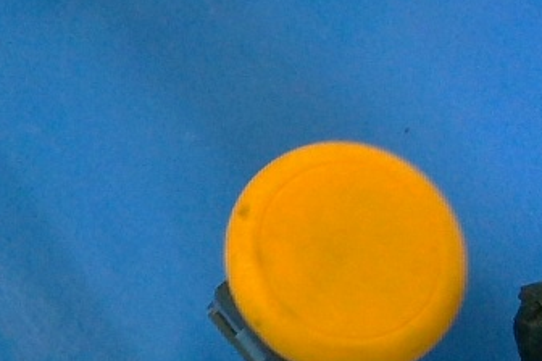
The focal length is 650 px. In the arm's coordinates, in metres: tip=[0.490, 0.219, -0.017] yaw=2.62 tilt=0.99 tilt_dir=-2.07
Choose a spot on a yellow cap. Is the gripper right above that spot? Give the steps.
Yellow cap: pixel (344, 260)
Going straight down, the gripper lands at: (243, 306)
Offset right in the picture ≈ 0.015 m
Offset up in the picture ≈ 0.005 m
Picture right, in the arm's axes = (cos(yaw), sin(yaw)) = (cos(2.62), sin(2.62)) = (-0.867, 0.498)
Picture up, in the arm's axes = (-sin(yaw), cos(yaw)) = (-0.498, -0.867)
Move = offset right × picture right + offset up × picture up = 0.015 × (-0.867, 0.498) + 0.005 × (-0.498, -0.867) = (-0.015, 0.003) m
New position = tip + move = (0.490, 0.219) + (-0.015, 0.003) = (0.475, 0.222) m
Length of the move = √((-0.015)² + 0.003²) = 0.015 m
Lined up (within 0.02 m)? 0.015 < 0.02, so yes
